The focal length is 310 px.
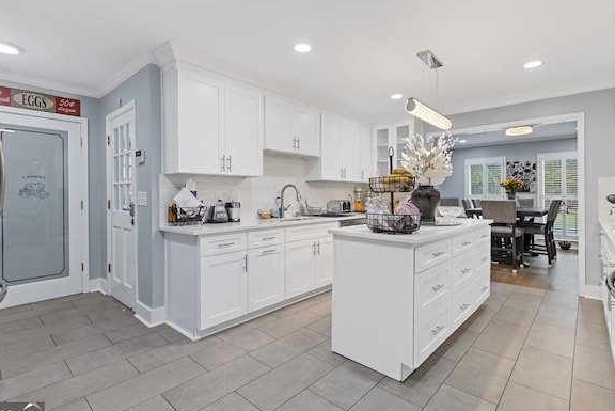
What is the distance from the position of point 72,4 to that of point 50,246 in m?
2.77

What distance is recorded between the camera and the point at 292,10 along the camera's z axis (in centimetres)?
218

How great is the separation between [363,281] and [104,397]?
5.58 ft

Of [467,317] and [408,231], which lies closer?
[408,231]

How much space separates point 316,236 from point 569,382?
93.8 inches

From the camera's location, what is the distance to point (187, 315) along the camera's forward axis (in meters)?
2.71

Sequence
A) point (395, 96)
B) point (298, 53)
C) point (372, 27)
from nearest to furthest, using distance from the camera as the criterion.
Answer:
point (372, 27)
point (298, 53)
point (395, 96)

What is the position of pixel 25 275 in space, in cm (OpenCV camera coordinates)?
(-310, 77, 358)

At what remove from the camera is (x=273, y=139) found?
365cm

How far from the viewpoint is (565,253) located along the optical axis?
19.7 feet

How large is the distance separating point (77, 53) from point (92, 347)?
99.9 inches

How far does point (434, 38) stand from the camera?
101 inches

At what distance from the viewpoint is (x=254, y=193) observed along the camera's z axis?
385cm

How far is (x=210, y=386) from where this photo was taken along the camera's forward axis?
1.99 m

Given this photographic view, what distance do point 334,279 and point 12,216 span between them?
3.61 m

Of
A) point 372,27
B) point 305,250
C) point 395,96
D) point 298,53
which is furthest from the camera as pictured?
point 395,96

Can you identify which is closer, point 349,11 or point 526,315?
point 349,11

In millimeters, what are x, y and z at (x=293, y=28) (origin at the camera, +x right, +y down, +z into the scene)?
(-111, -1396, 2426)

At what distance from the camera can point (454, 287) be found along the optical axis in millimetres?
2346

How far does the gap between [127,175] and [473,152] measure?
8.10 meters

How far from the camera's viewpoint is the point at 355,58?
296cm

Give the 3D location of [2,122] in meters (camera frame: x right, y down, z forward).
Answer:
(-3.19, -0.88, 3.37)

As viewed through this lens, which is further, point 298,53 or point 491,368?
point 298,53
